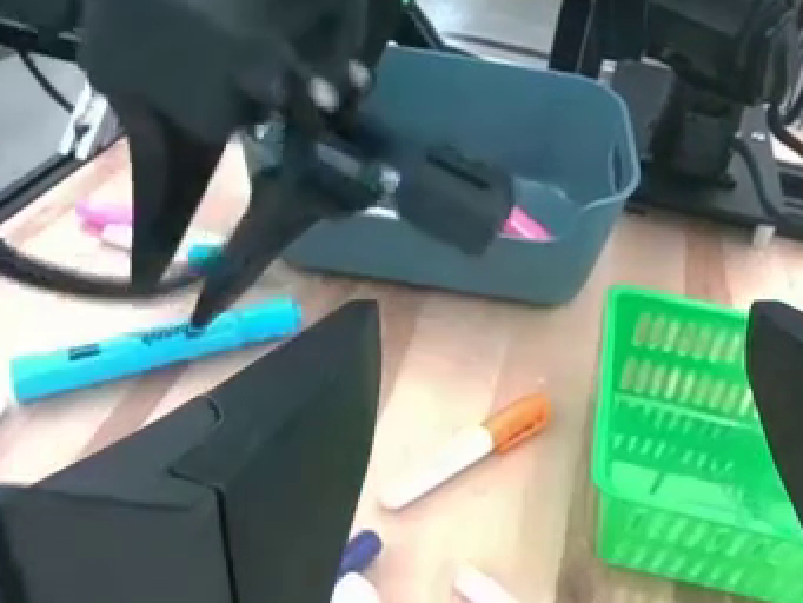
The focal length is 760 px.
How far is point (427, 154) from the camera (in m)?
0.23
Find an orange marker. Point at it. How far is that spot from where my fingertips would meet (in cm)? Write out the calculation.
Where the fingertips would meet: at (566, 324), depth ≈ 10.9 cm
Orange marker: at (519, 422), depth ≈ 32.9 cm
Ahead = object depth - fingertip depth = 32.9 - 10.9 = 22.0 cm
Right of the fingertips ≈ 0.1 cm
Down from the fingertips ≈ 8.0 cm
Distance = √(ahead² + right² + down²) = √(22.0² + 0.1² + 8.0²) = 23.4 cm
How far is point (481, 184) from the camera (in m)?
0.23
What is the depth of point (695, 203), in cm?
48.1
